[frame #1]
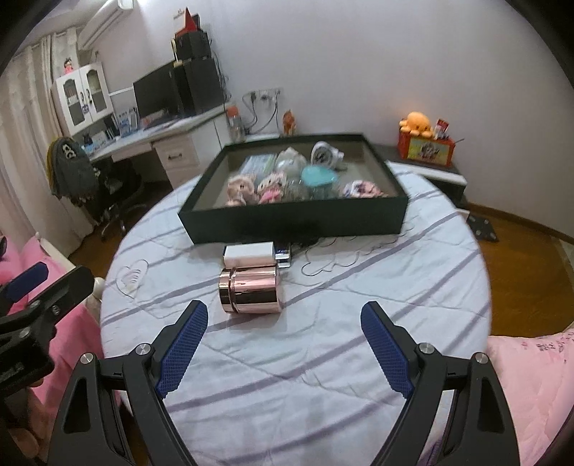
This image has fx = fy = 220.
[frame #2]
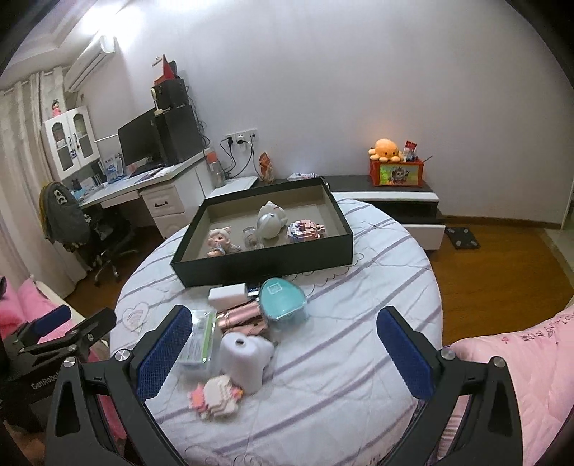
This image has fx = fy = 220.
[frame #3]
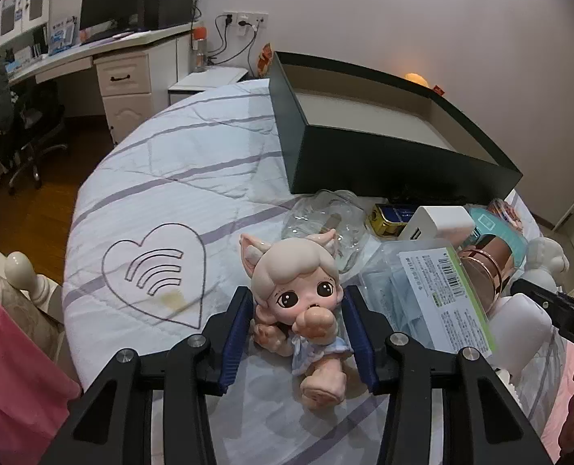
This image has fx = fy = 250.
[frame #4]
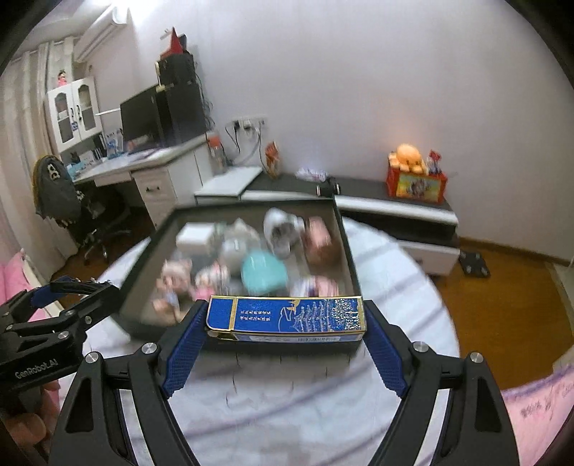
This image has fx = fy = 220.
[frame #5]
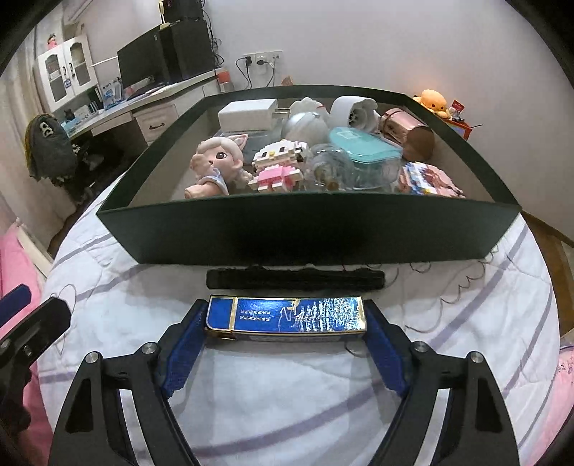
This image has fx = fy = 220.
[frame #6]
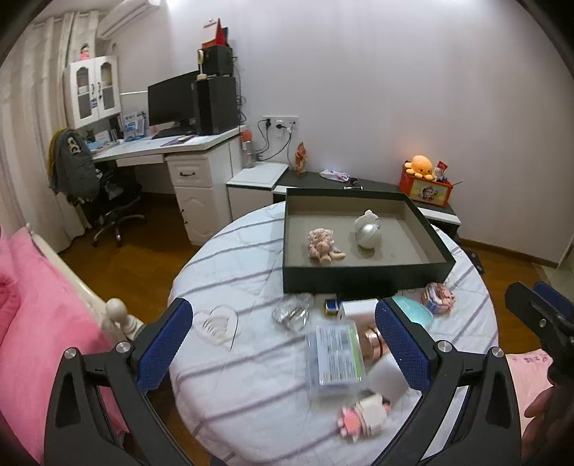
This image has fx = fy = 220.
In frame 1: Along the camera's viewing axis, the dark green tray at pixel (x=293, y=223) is 253 millimetres out.
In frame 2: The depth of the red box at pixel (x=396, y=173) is 1140 millimetres.
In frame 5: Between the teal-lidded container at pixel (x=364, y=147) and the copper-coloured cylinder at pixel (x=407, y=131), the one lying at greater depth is the copper-coloured cylinder.
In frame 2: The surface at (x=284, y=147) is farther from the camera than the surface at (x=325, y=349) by 1182 millimetres.
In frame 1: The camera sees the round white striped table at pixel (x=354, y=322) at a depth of 183 millimetres.
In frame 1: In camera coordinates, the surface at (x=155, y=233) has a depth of 319 millimetres.
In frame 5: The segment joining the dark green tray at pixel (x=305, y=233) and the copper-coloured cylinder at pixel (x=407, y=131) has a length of 172 millimetres.
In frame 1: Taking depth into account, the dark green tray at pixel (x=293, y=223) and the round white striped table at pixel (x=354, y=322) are 128 millimetres apart.
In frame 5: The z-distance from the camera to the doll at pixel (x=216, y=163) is 148 millimetres.
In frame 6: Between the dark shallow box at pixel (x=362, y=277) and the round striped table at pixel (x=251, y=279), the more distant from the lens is the round striped table.
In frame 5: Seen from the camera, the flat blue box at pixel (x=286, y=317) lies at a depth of 101 millimetres.
